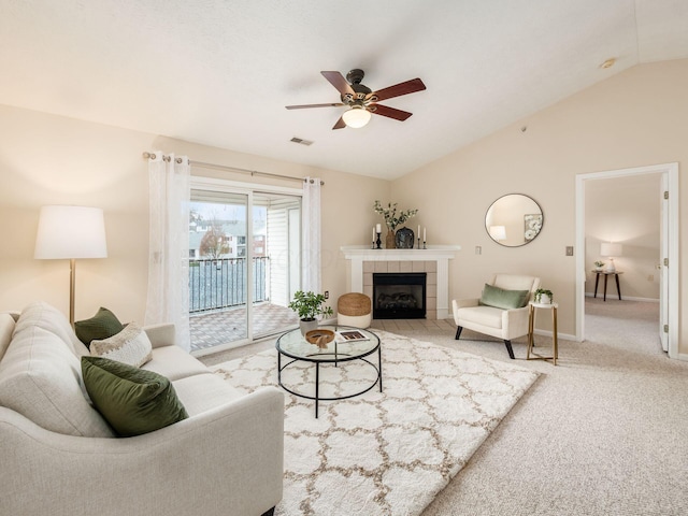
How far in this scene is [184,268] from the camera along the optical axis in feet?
11.0

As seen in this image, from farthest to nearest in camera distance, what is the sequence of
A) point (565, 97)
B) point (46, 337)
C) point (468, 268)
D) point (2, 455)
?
point (468, 268) > point (565, 97) > point (46, 337) > point (2, 455)

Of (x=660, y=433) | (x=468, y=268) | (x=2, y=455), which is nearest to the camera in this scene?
(x=2, y=455)

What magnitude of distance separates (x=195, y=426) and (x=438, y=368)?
2.47 meters

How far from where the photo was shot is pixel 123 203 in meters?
3.03

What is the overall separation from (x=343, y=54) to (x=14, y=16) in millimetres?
2035

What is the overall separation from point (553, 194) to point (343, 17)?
341 centimetres

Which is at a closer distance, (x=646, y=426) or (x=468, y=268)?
(x=646, y=426)

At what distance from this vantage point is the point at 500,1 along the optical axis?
2.31 m

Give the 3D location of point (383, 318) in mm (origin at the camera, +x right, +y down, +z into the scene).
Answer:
(635, 983, 5164)

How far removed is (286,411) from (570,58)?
13.8ft

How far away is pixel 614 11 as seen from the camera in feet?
8.59

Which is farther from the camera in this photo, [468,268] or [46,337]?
[468,268]

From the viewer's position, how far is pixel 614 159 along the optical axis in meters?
3.67

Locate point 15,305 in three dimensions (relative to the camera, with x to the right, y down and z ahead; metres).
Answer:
(-2.61, 0.38, 2.53)

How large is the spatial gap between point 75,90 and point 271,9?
5.47 ft

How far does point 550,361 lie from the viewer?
3320 millimetres

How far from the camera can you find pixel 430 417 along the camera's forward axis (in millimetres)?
2273

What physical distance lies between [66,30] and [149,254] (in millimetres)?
1823

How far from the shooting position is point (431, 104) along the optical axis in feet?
11.6

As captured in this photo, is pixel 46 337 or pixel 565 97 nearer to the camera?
pixel 46 337

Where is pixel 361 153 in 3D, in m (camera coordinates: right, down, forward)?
(0.25, -1.49, 4.52)

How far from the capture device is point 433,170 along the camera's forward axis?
5.29 metres
